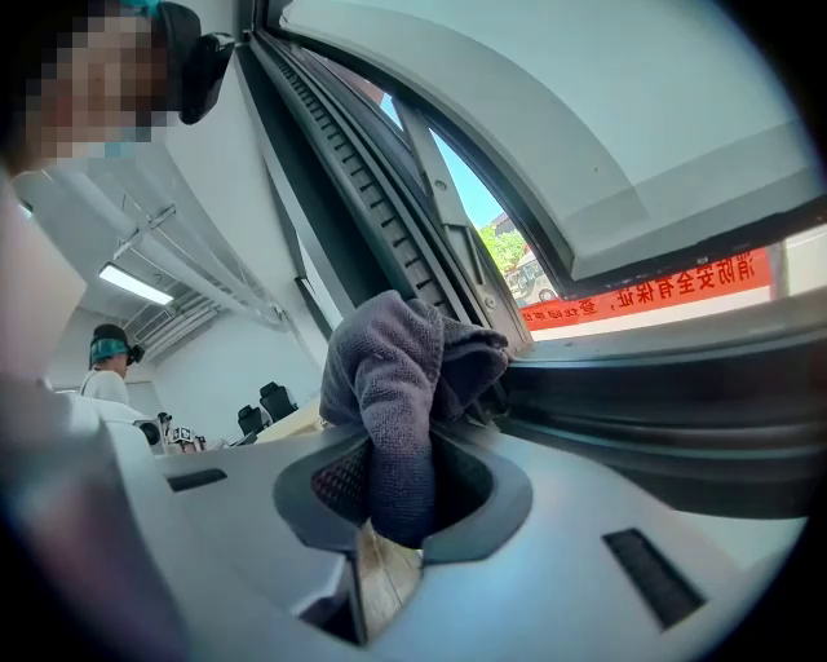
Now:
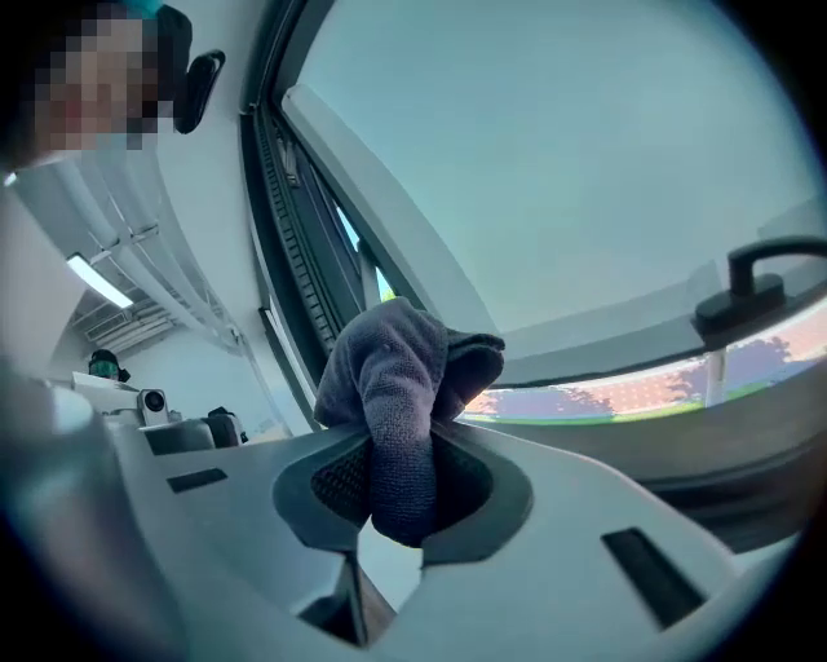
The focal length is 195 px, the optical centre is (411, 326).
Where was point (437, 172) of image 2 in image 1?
out of view
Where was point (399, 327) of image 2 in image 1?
moved
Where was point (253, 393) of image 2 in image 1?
[302, 366]
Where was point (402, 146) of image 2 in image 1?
out of view
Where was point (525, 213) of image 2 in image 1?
out of view
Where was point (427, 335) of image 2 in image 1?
moved
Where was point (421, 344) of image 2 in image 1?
moved
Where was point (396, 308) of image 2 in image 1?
moved
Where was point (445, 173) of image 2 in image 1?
out of view
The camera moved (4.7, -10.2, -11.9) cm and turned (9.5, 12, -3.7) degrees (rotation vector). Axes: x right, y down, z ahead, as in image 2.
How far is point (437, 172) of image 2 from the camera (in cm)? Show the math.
Same point in image 1: out of view, so can't triangulate
Estimated depth ~ 22.6 cm
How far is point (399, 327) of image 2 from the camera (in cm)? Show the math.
Same point in image 1: it moved, so can't triangulate
Estimated depth ~ 10.1 cm
